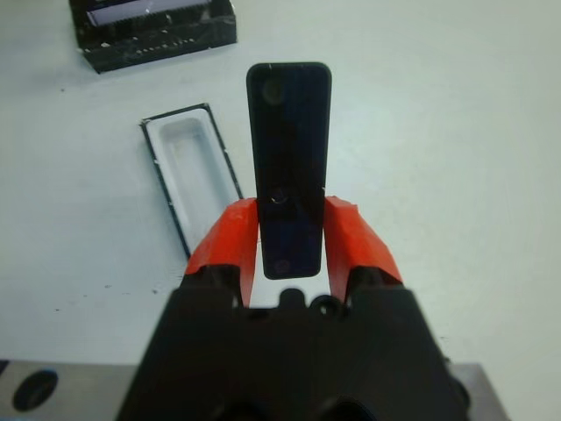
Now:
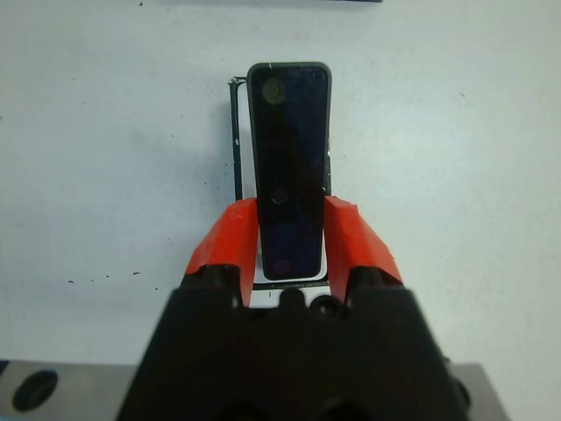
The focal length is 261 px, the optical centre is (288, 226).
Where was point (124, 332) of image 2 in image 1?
[111, 337]
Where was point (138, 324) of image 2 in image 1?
[121, 326]
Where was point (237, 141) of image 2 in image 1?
[156, 161]
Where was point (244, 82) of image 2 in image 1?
[149, 121]
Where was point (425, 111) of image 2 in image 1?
hidden
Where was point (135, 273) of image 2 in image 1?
[108, 286]
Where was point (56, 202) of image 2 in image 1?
[31, 250]
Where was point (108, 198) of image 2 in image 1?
[71, 235]
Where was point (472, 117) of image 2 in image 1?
hidden
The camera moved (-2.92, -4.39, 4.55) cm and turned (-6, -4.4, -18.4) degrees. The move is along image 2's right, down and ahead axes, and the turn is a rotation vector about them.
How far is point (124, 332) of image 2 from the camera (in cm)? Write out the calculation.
Match in image 1: (111, 337)
Lens distortion: small
Without the rotation = (111, 337) rotated by (6, 4.4, 18.4) degrees = (123, 249)
Shift in y = 249 - 332 = -83 px
Pixels from centre = 249 - 226 = 23 px
Depth = (focal length * move down - pixels from centre * move ahead) / shift = (261 * (-4.39) - 23 * 4.55) / (-83) = (-1145.79 - 104.65) / (-83) = -1250.44 / (-83) = 15.1 cm
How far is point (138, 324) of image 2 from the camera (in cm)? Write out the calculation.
Match in image 1: (121, 326)
Lens distortion: small
Without the rotation = (121, 326) rotated by (6, 4.4, 18.4) degrees = (134, 242)
Shift in y = 242 - 324 = -82 px
Pixels from centre = 242 - 226 = 16 px
Depth = (focal length * move down - pixels from centre * move ahead) / shift = (261 * (-4.39) - 16 * 4.55) / (-82) = (-1145.79 - 72.8) / (-82) = -1218.59 / (-82) = 14.9 cm
